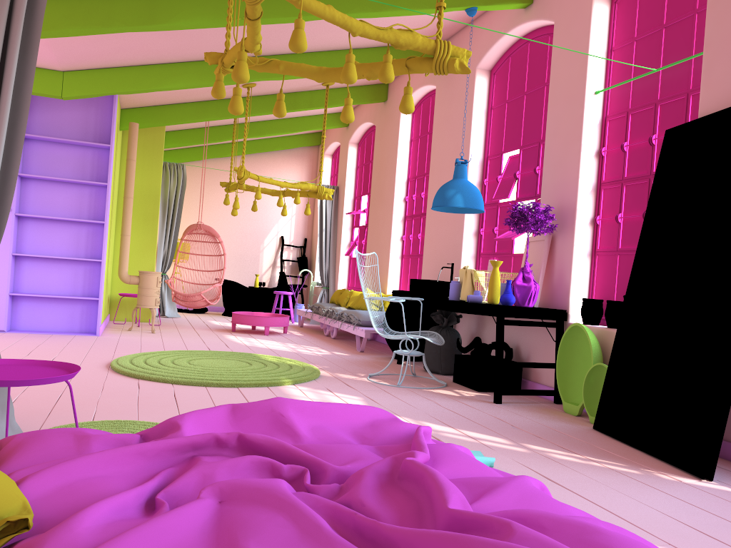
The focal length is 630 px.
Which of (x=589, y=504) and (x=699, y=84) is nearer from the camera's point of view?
(x=589, y=504)

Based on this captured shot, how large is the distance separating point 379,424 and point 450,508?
1.04m

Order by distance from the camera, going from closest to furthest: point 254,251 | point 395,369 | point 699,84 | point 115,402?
point 115,402 < point 699,84 < point 395,369 < point 254,251

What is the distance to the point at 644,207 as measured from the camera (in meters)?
5.04

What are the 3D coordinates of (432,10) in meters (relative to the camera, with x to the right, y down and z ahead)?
(0.64, -2.59, 6.05)

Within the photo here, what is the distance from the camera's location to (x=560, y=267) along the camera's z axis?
565cm

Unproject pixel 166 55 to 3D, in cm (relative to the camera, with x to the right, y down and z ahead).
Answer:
(-216, -246, 688)

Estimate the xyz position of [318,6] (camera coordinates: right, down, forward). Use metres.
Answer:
(-0.26, -1.51, 3.49)

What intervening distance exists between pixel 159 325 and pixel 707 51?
26.1 ft

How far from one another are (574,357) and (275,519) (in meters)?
4.27

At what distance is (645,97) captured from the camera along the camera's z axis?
5.12 meters

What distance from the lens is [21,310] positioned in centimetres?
767

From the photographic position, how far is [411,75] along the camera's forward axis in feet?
30.5

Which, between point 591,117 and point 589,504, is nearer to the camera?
point 589,504

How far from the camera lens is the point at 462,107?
769 cm

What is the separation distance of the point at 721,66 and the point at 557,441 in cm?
270

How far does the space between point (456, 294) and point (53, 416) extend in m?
3.91

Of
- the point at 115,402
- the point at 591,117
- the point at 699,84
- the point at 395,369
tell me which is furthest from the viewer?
the point at 395,369

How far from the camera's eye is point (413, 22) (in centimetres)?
723

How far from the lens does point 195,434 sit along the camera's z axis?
2.05 metres

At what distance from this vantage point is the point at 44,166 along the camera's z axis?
7712 mm

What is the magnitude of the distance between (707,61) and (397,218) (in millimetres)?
5689

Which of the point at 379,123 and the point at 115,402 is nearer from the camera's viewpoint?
the point at 115,402
